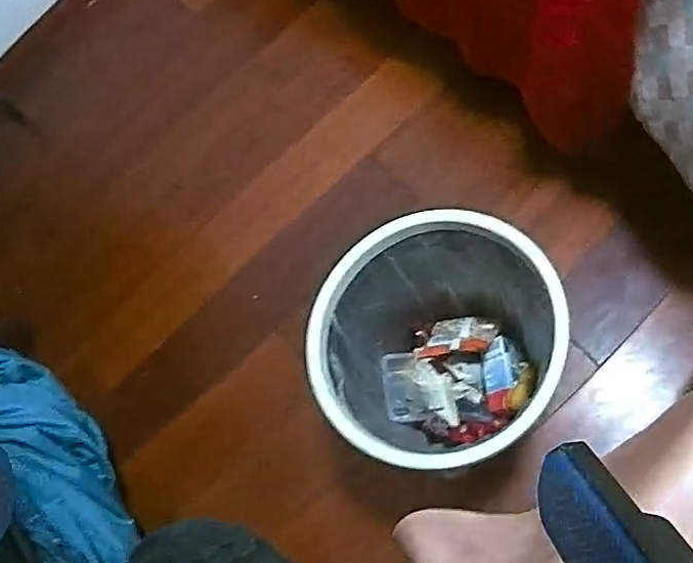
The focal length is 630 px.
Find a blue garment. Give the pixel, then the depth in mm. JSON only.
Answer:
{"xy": [43, 449], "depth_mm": 742}

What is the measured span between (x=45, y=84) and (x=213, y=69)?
0.499 metres

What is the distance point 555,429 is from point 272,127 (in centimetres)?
67.0

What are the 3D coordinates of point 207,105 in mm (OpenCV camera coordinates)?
(-257, -329, 1139)

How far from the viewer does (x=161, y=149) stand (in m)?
1.134

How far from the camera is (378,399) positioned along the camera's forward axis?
68.7cm

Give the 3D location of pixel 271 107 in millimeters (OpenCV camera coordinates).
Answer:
(-128, -304, 1080)

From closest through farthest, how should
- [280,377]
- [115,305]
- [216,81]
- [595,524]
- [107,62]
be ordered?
1. [595,524]
2. [280,377]
3. [115,305]
4. [216,81]
5. [107,62]

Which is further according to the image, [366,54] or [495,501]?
[366,54]

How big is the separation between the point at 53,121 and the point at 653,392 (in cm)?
128.1

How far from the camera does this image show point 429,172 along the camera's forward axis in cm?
93.6

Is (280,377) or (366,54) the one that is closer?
(280,377)

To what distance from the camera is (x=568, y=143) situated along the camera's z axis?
0.788 metres

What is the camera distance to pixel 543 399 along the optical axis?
0.511 m

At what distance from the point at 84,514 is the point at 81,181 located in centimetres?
69.2

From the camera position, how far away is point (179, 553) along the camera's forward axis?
398mm

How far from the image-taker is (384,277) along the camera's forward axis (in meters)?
0.664

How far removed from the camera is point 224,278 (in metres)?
0.983
